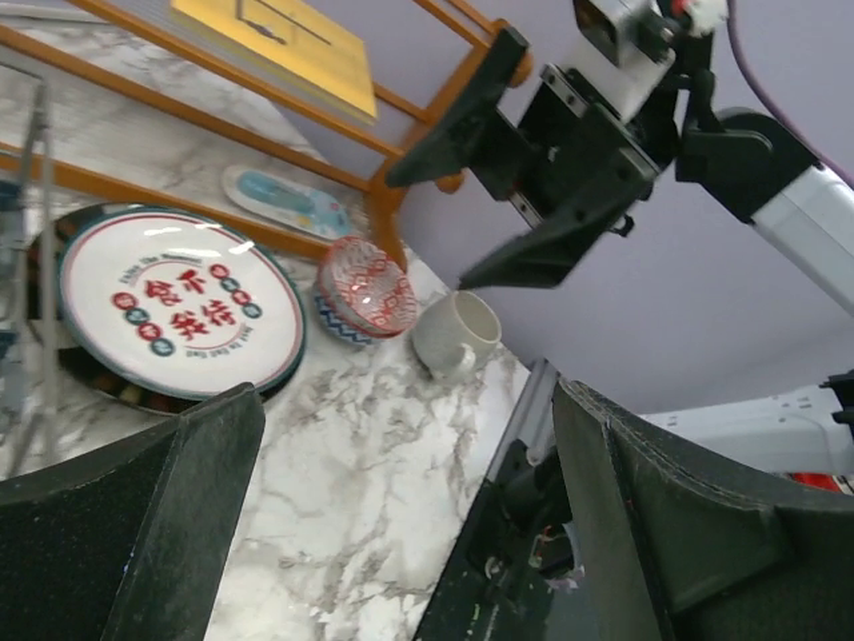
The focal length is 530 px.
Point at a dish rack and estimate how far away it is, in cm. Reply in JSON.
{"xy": [14, 227], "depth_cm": 32.6}
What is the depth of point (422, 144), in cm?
34.1
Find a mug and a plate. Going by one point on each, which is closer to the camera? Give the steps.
Mug: pixel (458, 330), depth ≈ 59.6 cm
Plate: pixel (174, 299), depth ≈ 44.3 cm
Comparison: 44.3 < 59.6
Answer: plate
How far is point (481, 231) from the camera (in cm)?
78.5
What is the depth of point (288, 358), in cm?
46.4
